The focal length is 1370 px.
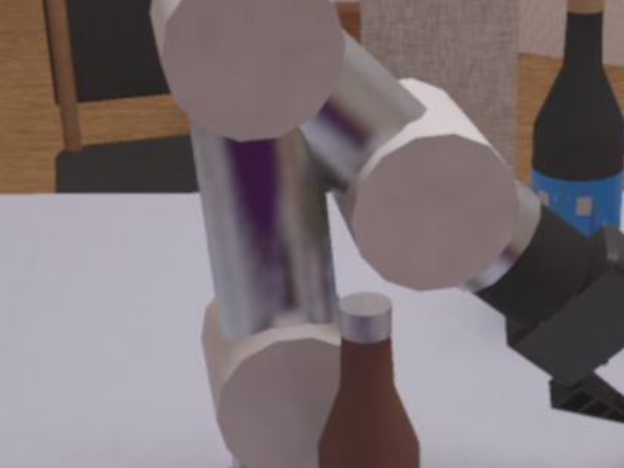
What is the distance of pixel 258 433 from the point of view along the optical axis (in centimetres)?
84.3

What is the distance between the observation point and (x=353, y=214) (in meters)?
0.807

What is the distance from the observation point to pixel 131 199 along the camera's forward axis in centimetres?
154.8

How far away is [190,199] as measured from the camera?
5.053ft

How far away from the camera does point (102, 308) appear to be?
50.93 inches

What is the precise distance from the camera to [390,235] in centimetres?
81.6

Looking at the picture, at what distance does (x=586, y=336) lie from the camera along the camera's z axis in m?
0.900

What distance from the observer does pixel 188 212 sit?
1503mm

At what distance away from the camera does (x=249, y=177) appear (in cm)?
79.5
